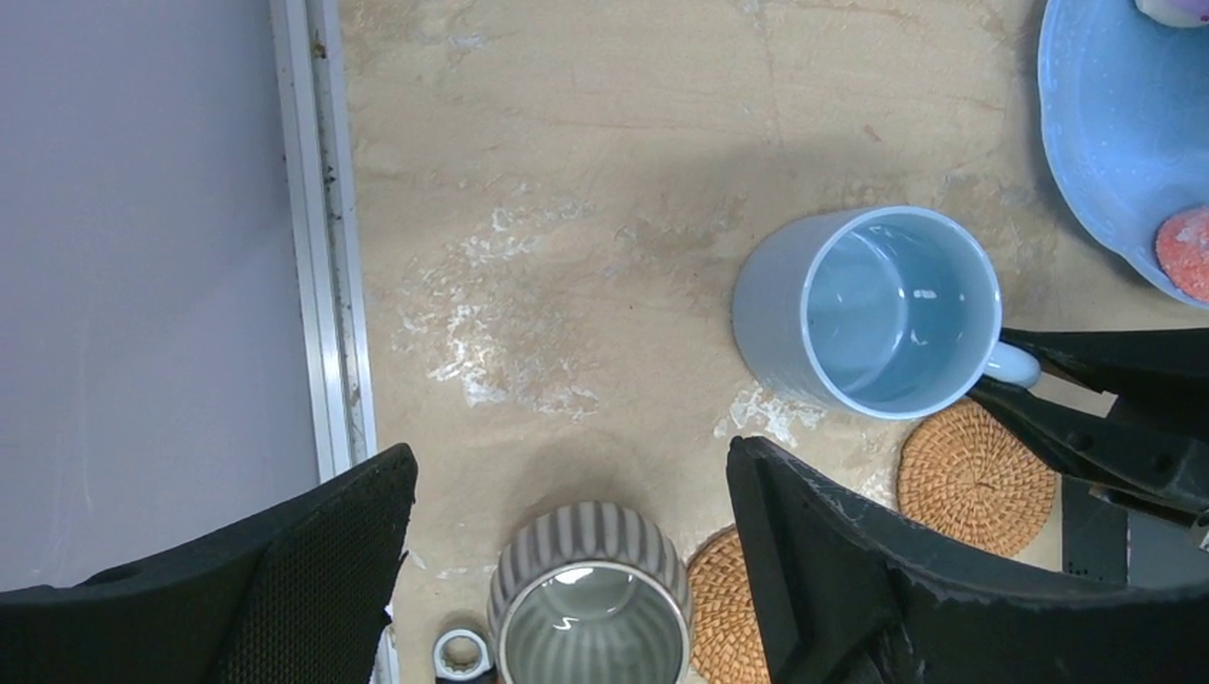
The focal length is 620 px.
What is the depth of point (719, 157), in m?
0.332
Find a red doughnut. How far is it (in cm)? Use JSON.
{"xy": [1181, 245], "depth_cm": 33.1}
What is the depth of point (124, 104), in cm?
23.4
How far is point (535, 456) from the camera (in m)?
0.338
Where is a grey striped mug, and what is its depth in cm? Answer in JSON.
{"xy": [589, 612], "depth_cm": 34.4}
